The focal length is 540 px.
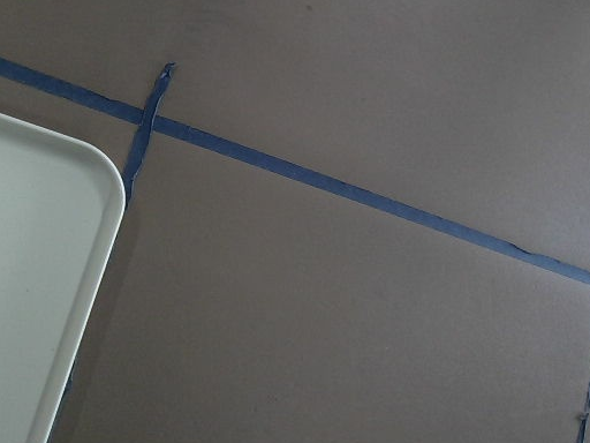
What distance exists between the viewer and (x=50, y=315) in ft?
0.995

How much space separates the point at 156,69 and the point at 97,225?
0.335 feet

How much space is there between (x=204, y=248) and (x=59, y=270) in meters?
0.086

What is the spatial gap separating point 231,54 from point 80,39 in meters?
0.092

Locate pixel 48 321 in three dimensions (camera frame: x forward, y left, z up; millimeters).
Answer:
(303, 141, -57)

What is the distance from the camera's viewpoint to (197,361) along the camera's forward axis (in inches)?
13.25

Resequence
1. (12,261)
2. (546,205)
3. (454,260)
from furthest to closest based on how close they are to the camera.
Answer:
1. (546,205)
2. (454,260)
3. (12,261)

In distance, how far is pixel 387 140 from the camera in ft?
1.261

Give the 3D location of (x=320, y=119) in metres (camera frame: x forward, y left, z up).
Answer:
(0.366, -0.018, 0.070)

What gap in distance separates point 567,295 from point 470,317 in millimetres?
95

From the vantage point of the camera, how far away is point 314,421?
0.364 meters

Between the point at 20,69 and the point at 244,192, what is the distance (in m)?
0.150

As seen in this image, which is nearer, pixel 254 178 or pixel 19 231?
pixel 19 231

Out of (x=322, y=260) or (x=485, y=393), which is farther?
(x=485, y=393)

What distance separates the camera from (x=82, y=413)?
0.312m

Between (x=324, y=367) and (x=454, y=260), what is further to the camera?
(x=454, y=260)

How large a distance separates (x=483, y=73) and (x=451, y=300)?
17.4cm

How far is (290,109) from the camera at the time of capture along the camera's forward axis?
35.8 cm

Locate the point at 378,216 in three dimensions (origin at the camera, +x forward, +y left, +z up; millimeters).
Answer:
(382, -59, 4)

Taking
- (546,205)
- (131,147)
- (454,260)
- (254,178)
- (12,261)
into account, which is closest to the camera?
(12,261)

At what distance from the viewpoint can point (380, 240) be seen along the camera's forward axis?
1.255 ft

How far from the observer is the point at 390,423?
1.263ft

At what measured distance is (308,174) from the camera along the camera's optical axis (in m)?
0.363
